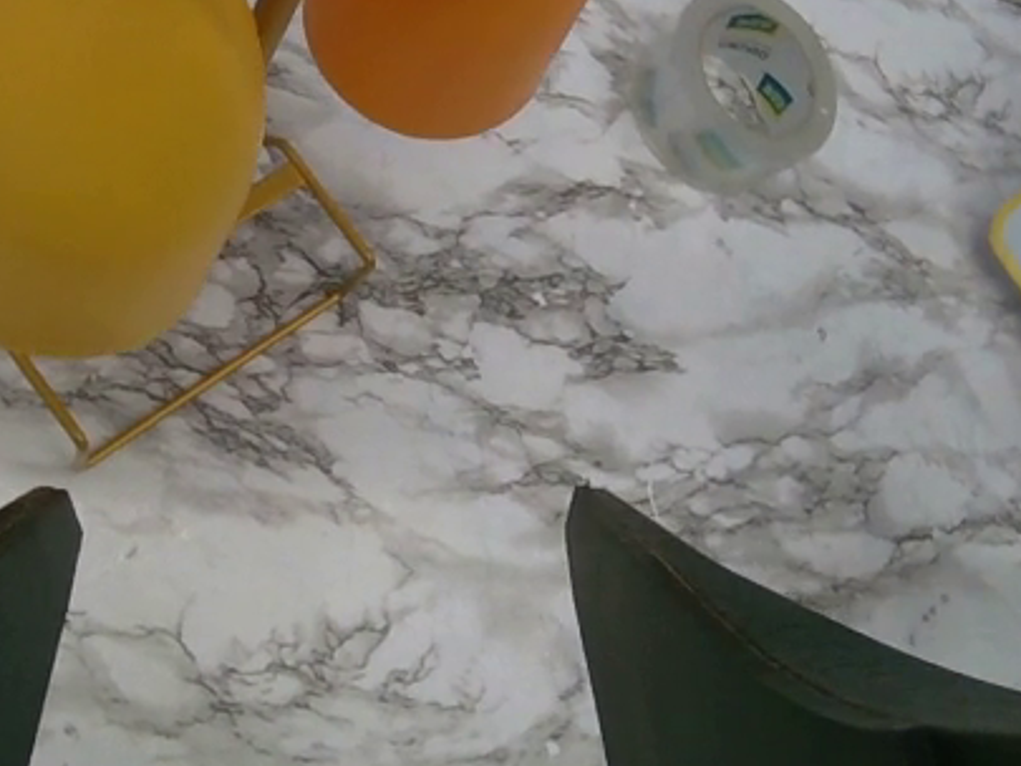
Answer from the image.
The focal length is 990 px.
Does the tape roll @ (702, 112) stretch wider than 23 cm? nope
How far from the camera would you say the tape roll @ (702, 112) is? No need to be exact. about 0.53 m
